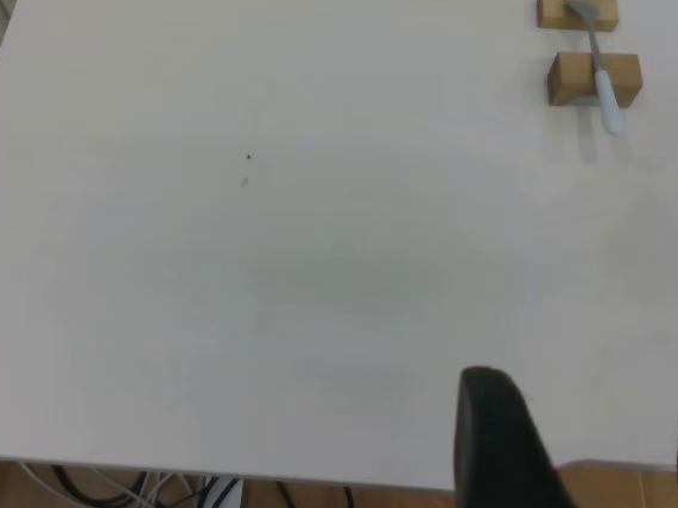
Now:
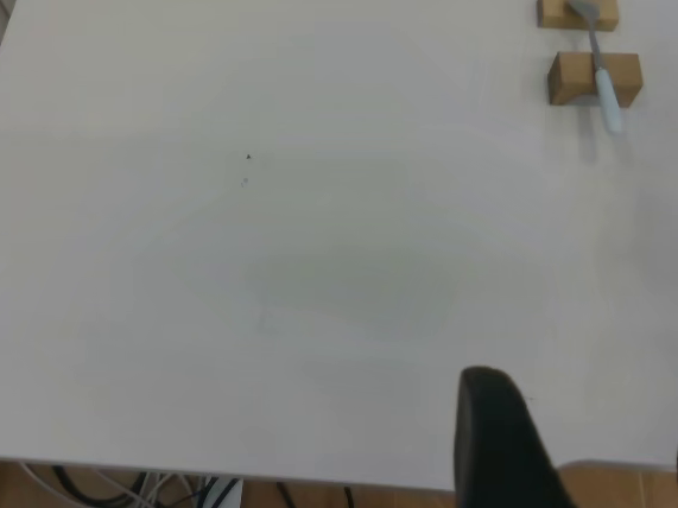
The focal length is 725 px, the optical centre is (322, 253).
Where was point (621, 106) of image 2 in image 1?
[621, 106]
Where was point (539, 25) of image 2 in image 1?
[539, 25]
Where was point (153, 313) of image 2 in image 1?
[152, 314]
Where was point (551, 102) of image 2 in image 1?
[550, 103]
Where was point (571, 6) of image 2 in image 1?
[571, 6]
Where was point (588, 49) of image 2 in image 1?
[587, 49]
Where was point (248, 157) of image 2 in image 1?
[248, 157]
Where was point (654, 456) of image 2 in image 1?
[653, 455]
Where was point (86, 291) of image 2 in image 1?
[85, 291]
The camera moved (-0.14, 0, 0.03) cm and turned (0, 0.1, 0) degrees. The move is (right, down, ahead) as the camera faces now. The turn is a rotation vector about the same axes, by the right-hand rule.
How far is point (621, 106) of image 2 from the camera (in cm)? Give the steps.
Same point in image 1: (621, 106)
Lens distortion: small
Without the rotation = (621, 106) rotated by (0, -0.1, 0) degrees = (620, 106)
Shift in x = 620 - 621 = -1 px, too small to triangulate
Depth by eye: about 56.1 cm
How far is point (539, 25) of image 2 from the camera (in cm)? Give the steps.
Same point in image 1: (539, 25)
Lens distortion: small
Without the rotation = (539, 25) rotated by (0, -0.1, 0) degrees = (538, 25)
Shift in x = 538 - 539 = -1 px, too small to triangulate
Depth by eye: about 59.9 cm
